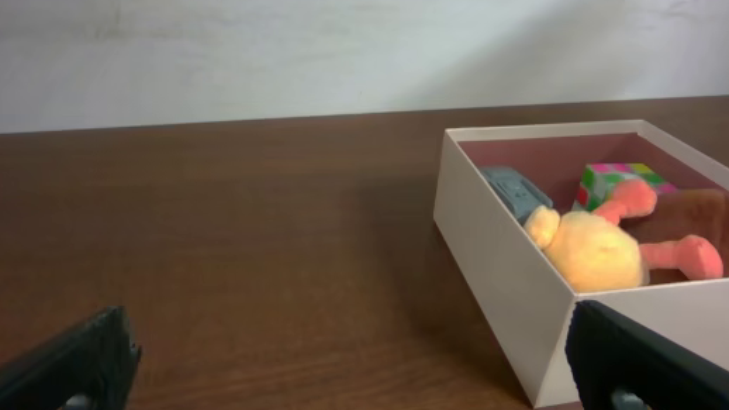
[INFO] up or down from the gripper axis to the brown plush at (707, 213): Down.
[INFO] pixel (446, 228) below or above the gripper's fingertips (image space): Above.
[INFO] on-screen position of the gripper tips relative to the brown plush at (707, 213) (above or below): Below.
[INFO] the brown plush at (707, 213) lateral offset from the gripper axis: Right 9.2 in.
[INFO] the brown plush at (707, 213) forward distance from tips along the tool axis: 7.3 in.
